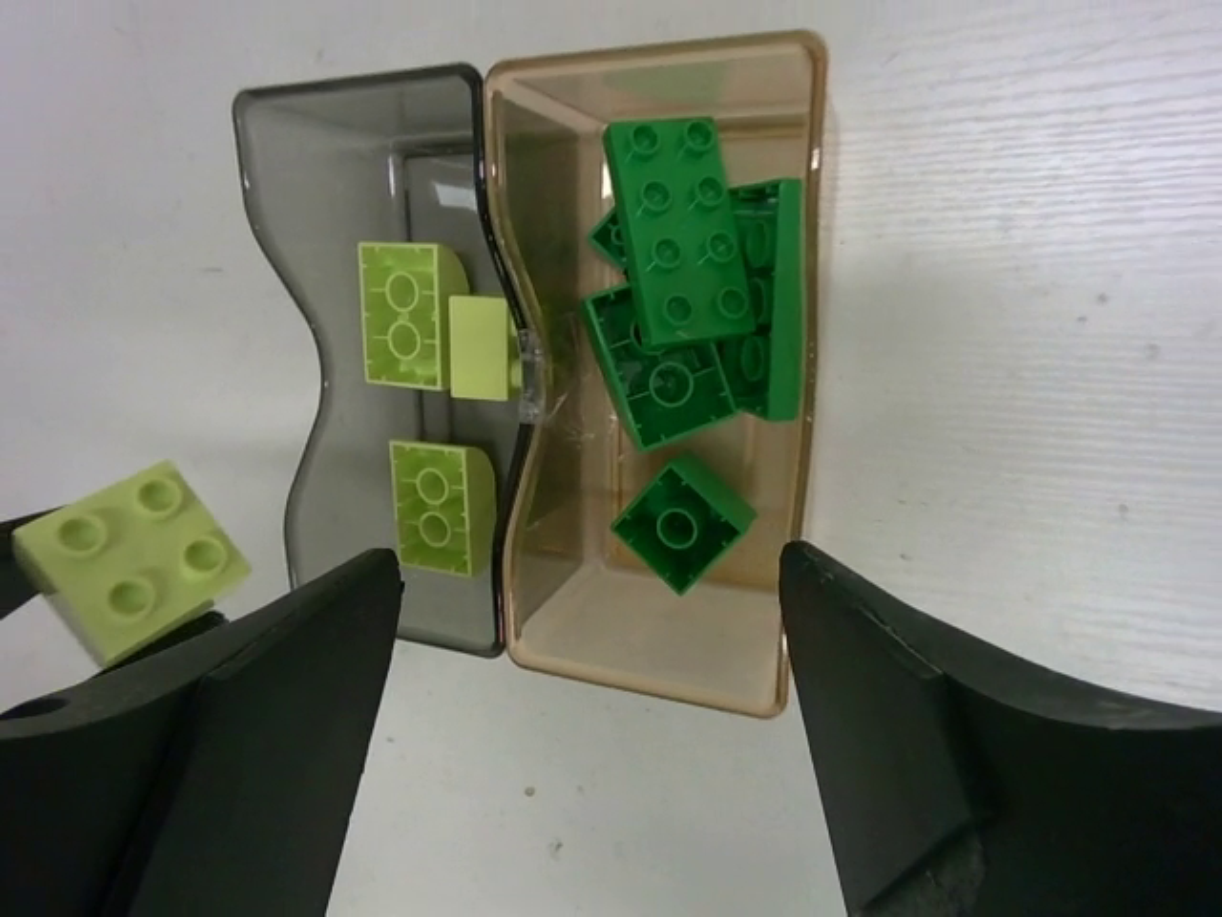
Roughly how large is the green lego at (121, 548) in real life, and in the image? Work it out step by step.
Physical size ≈ 3.2 cm
Endpoints: (84, 498), (178, 623)
Apparent size = √((178 - 84)² + (623 - 498)²) = 156 px
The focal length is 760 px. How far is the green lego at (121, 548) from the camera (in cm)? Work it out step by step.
Distance from the camera = focal length × physical size / apparent size = 760 × 3.2 / 156 = 15.6 cm
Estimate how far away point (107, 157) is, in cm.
31.4
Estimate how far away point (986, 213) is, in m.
0.203
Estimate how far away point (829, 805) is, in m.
0.117
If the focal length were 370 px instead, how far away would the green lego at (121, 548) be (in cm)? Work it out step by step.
Distance from the camera = focal length × physical size / apparent size = 370 × 3.2 / 156 = 7.6 cm
